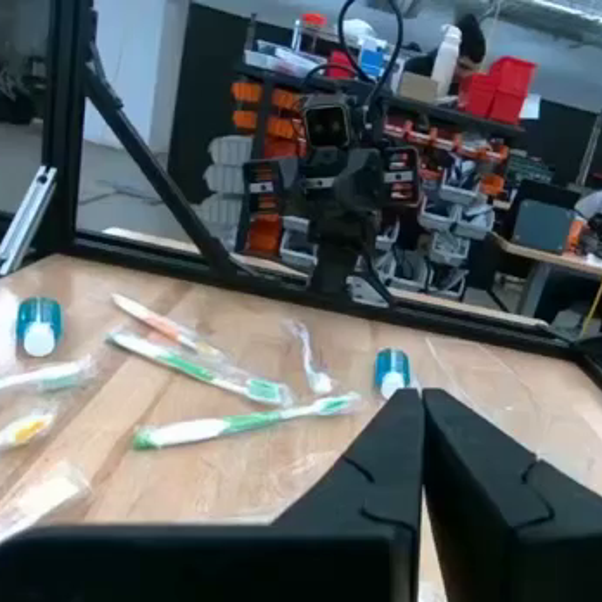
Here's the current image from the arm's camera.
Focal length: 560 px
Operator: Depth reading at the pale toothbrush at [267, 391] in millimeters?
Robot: 506
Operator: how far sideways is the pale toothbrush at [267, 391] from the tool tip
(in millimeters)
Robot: left by 99
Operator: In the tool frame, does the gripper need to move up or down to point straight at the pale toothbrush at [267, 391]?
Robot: down
